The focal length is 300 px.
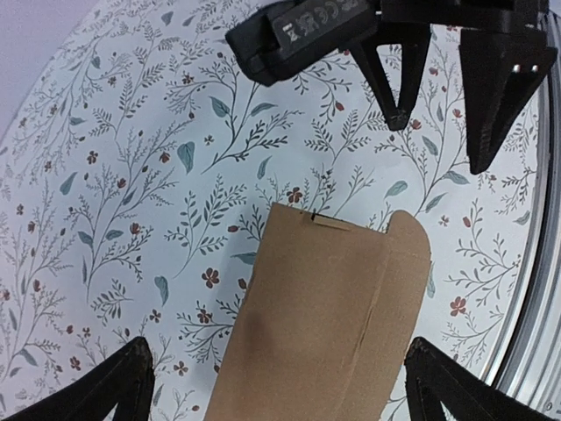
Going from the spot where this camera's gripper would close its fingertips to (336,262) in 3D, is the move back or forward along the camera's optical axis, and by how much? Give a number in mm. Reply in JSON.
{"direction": "forward", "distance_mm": 105}

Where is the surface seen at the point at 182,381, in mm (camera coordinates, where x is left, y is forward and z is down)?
(89, 236, 164)

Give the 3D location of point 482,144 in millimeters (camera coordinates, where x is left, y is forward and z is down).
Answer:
(-97, 117, -29)

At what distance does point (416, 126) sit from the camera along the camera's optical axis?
272 mm

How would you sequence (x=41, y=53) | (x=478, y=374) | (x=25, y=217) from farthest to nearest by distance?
(x=41, y=53)
(x=25, y=217)
(x=478, y=374)

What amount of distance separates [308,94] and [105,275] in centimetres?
27.9

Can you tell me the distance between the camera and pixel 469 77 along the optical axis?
0.098 m

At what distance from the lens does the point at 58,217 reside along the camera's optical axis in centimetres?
28.6

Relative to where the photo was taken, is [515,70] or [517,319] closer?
[515,70]

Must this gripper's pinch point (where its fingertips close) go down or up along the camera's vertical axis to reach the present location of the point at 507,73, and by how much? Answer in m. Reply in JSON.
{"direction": "up", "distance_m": 0.104}

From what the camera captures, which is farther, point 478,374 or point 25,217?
point 25,217

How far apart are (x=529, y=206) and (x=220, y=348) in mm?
343

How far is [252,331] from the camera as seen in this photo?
19.3cm

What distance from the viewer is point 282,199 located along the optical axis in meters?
0.267

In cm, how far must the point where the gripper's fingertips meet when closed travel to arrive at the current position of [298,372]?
11.0

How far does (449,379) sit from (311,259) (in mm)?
139

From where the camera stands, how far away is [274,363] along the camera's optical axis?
18.6 centimetres

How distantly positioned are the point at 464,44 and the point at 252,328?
7.95 inches

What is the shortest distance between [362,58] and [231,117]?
166mm

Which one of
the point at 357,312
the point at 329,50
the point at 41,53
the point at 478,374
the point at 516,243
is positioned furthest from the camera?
the point at 41,53

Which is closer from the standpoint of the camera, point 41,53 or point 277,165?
point 277,165

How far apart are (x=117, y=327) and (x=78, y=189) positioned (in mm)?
162

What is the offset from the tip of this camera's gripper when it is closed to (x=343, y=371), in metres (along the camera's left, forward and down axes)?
(-0.044, 0.087, 0.061)

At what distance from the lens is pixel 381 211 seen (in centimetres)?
25.6

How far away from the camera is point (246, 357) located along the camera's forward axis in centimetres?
18.9

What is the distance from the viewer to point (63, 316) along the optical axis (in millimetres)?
259

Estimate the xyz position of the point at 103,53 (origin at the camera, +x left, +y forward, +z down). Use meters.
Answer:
(0.248, 0.338, -0.216)
